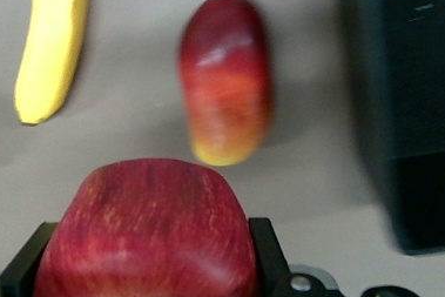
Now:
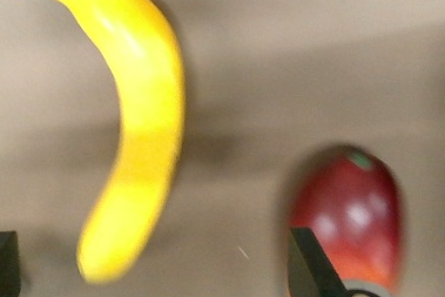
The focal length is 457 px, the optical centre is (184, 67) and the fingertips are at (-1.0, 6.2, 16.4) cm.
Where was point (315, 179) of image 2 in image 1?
[195, 20]
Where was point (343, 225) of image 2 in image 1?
[214, 49]
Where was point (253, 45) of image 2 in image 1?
out of view
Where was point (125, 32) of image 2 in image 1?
out of view
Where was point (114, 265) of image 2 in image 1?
[43, 106]
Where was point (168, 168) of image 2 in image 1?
[72, 18]
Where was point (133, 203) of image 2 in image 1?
[49, 52]
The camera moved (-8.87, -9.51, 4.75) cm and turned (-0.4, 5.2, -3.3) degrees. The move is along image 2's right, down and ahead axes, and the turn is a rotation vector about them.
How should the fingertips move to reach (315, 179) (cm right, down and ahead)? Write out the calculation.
Match in image 1: (195, 20)
Lens distortion: small
With the camera's turn undone = (195, 20) rotated by (0.4, -5.2, 3.3) degrees = (156, 16)
Disparity in y = 16 - 179 = -163 px
Pixels from centre = 16 - 67 = -51 px
Depth = (focal length * move down - pixels from centre * move ahead) / disparity = (457 * (-9.51) - (-51) * 4.75) / (-163) = (-4346.07 - (-242.25)) / (-163) = -4103.82 / (-163) = 25.2 cm
Right of the camera = (x - centre x) * depth / focal length = (315 - 184) * 25.2 / 457 = 7.2 cm
Down from the camera = (y - centre y) * depth / focal length = (179 - 67) * 25.2 / 457 = 6.2 cm
From the fingertips = (right, down, depth) - fingertips = (7.2, 6.2, 25.2) - (-1.0, 6.2, 16.4) = (8.2, 0.0, 8.8) cm
Between the fingers? no
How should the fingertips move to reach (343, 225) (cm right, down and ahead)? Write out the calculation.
Match in image 1: (214, 49)
Lens distortion: small
With the camera's turn undone = (214, 49) rotated by (0.4, -5.2, 3.3) degrees = (174, 46)
Disparity in y = 46 - 225 = -179 px
Pixels from centre = 46 - 67 = -21 px
Depth = (focal length * move down - pixels from centre * move ahead) / disparity = (457 * (-9.51) - (-21) * 4.75) / (-179) = (-4346.07 - (-99.75)) / (-179) = -4246.32 / (-179) = 23.7 cm
Right of the camera = (x - centre x) * depth / focal length = (343 - 184) * 23.7 / 457 = 8.2 cm
Down from the camera = (y - centre y) * depth / focal length = (225 - 67) * 23.7 / 457 = 8.2 cm
From the fingertips = (right, down, depth) - fingertips = (8.2, 8.2, 23.7) - (-1.0, 6.2, 16.4) = (9.2, 2.0, 7.3) cm
Between the fingers? no
